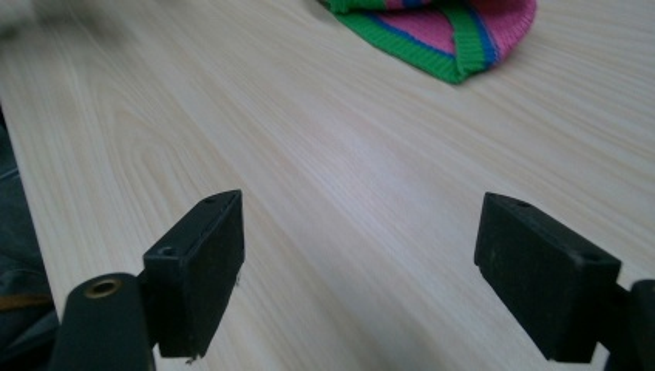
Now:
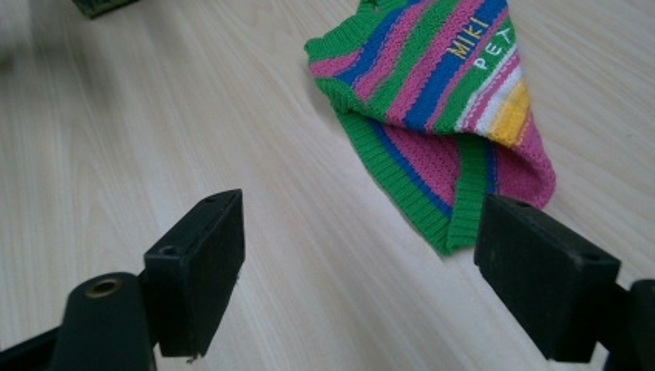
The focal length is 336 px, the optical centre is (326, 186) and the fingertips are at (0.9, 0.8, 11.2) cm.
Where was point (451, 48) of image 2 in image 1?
out of view
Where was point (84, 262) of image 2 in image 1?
[117, 159]
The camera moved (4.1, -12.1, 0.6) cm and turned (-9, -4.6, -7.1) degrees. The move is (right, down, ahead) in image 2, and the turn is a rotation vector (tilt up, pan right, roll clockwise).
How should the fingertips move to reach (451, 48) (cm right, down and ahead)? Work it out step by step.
In image 1: out of view, so can't triangulate
Depth ≈ 24.0 cm
Right of the camera = (x - centre x) · depth / focal length = (451 - 326) · 24.0 / 336 = 8.9 cm
Down from the camera = (y - centre y) · depth / focal length = (48 - 186) · 24.0 / 336 = -9.9 cm
From the fingertips = (right, down, depth) - fingertips = (8.9, -9.9, 24.0) - (0.9, 0.8, 11.2) = (8.0, -10.7, 12.8) cm
Would the fingertips close on that exact spot? no
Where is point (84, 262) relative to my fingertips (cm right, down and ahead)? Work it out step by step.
In image 1: (117, 159)
Lens distortion: small
Without the rotation = (117, 159) rotated by (9, 4.6, 7.1) degrees = (155, 83)
Disparity in y = 83 - 262 = -179 px
Pixels from centre = 83 - 186 = -103 px
Depth = (focal length · move down - pixels from centre · move ahead) / disparity = (336 · (-12.1) - (-103) · 0.6) / (-179) = (-4065.6 - (-61.8)) / (-179) = -4003.8 / (-179) = 22.4 cm
Right of the camera ≈ -16.3 cm
Down from the camera ≈ 5.1 cm
From the fingertips = (right, down, depth) - fingertips = (-16.3, 5.1, 22.4) - (0.9, 0.8, 11.2) = (-17.2, 4.3, 11.2) cm
Would the fingertips close on that exact spot? no
